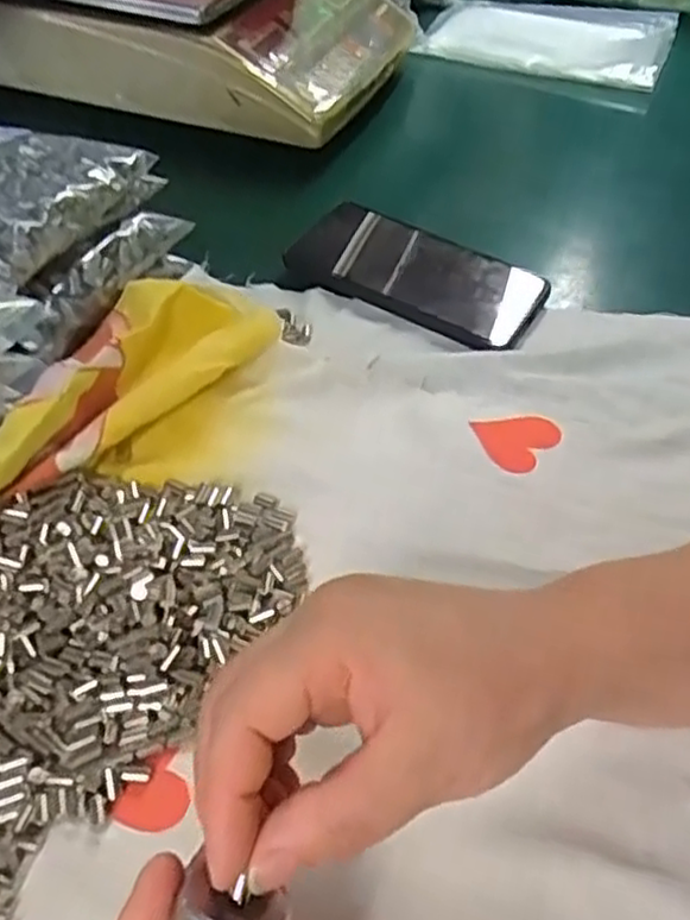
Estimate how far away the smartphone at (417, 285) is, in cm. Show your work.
Edge pixels: (301, 236), (535, 319)
True size across the view ≈ 16.0 cm
Size in the image = √((535 − 301)² + (319 − 236)²) = 248 px
Focal length ≈ 800 px
Depth = focal length × true size / size in the image = 800 × 16.0 / 248 = 51.6 cm
